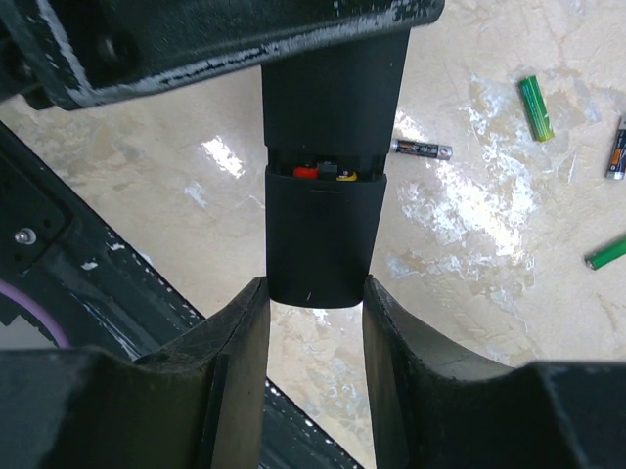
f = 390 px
**Question:** Quick one: depth of pixel <159, 75>? (in centimetres) Return JSON.
**Answer:** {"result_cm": 8.0}

**Question:** Which object has the greater depth, pixel <386, 23> or pixel <260, 190>? Return JSON.
**Answer:** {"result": "pixel <260, 190>"}

**Question:** Which of pixel <225, 368> and pixel <508, 96> is the camera farther from? Return JSON.
**Answer:** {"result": "pixel <508, 96>"}

**Question:** is the camera less than 2 centimeters away from pixel <88, 440>
Return JSON.
**Answer:** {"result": false}

**Question:** How far away does pixel <131, 180> sit from the point where this was shot? (in centimetres) Return JSON.
**Answer:** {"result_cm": 28.9}

